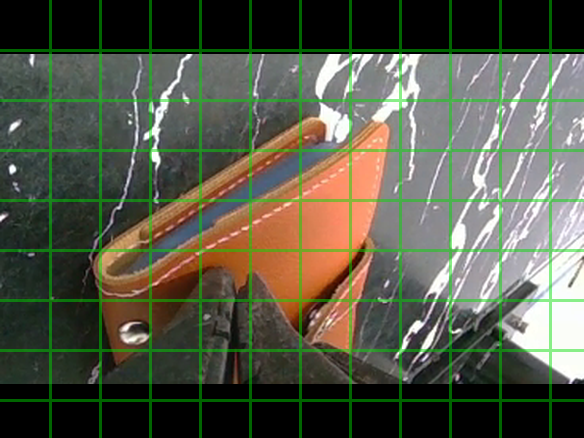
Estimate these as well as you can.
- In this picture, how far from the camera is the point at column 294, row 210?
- 15.3 cm.
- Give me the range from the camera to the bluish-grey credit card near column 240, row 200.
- 14.6 cm.
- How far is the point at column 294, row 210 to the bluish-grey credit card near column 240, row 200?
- 1.3 cm.
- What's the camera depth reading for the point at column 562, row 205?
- 50.6 cm.
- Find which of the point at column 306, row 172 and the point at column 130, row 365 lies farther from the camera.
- The point at column 306, row 172.
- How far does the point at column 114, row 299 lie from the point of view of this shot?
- 13.0 cm.
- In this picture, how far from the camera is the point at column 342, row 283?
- 19.6 cm.
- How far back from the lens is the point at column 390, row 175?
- 22.8 cm.
